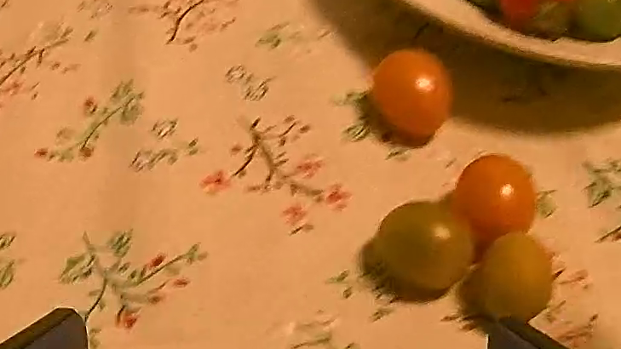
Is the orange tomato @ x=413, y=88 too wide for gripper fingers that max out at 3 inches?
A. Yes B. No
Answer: B. No
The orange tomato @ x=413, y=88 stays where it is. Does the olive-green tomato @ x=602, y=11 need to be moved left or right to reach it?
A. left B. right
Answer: A. left
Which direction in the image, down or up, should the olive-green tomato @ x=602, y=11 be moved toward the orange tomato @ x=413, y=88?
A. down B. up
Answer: A. down
